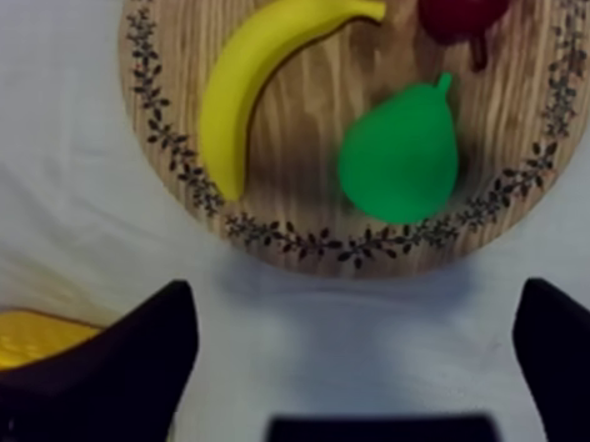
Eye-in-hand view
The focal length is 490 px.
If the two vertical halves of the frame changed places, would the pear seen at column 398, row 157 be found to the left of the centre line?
yes
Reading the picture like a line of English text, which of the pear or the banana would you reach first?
the banana
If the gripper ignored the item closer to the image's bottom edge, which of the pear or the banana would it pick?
the banana
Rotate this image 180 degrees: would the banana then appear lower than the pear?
yes
